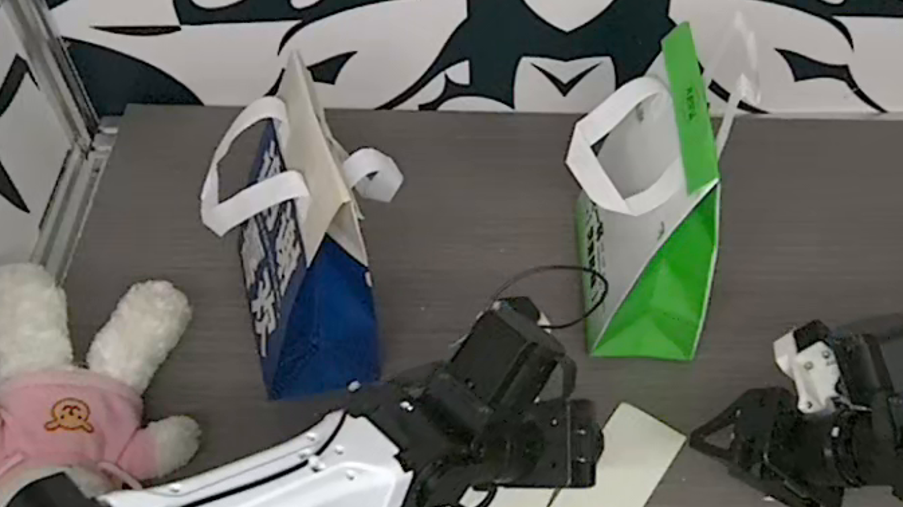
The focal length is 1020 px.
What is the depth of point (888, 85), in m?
1.236
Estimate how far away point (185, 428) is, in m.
0.932
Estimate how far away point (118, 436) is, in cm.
89.5
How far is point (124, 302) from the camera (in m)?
0.972
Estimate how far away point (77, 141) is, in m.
1.260
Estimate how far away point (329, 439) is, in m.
0.572
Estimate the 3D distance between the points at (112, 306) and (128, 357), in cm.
5.9
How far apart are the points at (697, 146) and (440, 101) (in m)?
0.484
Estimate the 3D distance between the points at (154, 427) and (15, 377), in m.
0.128
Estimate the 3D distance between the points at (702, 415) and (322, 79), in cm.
59.5
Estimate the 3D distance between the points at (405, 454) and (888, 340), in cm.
34.1
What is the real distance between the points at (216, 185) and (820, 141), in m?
0.708
